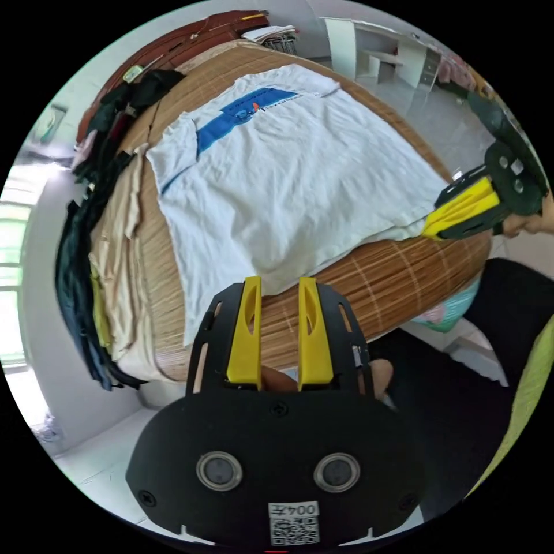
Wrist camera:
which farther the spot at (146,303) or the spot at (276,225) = spot at (146,303)
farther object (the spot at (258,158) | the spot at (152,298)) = spot at (152,298)
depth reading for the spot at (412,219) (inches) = 9
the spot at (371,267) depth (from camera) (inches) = 10
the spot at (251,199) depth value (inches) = 12
